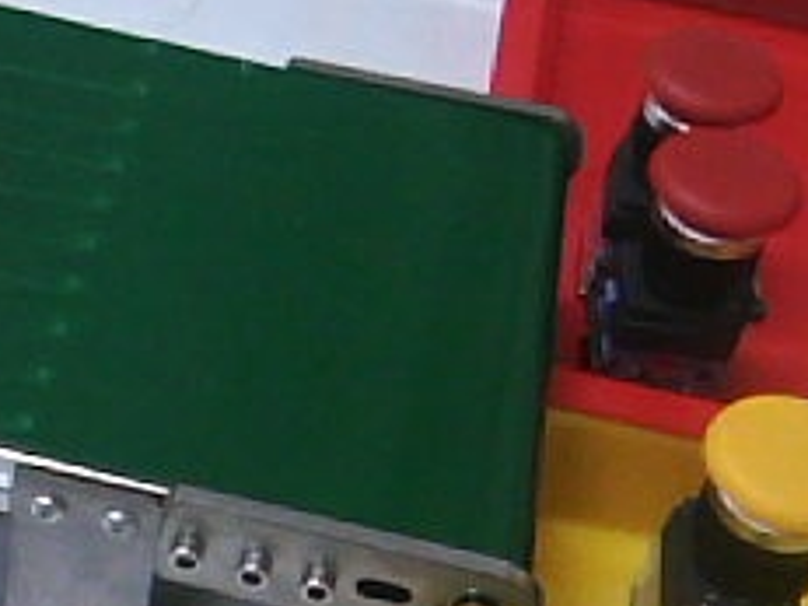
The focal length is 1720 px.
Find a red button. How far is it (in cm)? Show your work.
Position in the image: (715, 78)
Endpoints: (648, 77), (778, 77)
Span in the image = 778 - 648 = 130 px
Actual span ≈ 3.4 cm
Depth = focal length × actual span / span in the image = 1720 × 3.4 / 130 = 45.0 cm
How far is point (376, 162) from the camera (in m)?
0.431
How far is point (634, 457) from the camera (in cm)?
43.9
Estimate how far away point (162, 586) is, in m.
0.427
